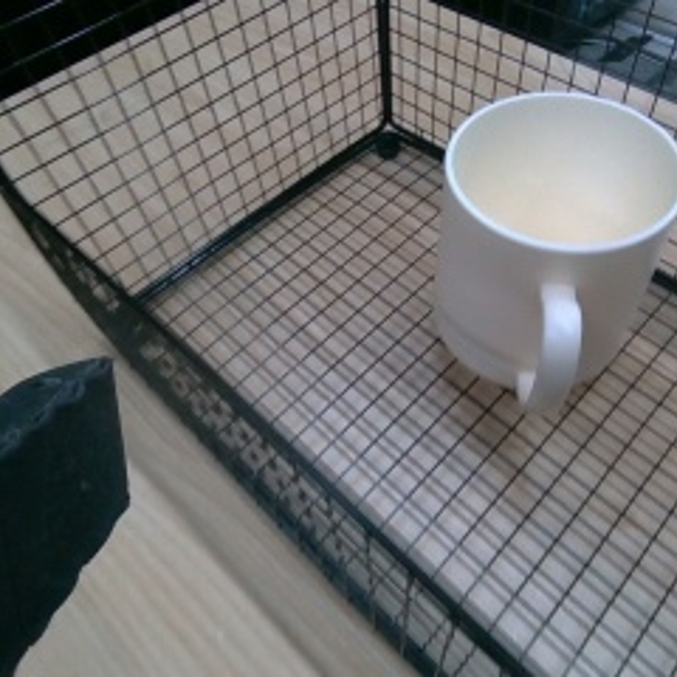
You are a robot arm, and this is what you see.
| the mug at (557, 227) span across (inches) | 3 |
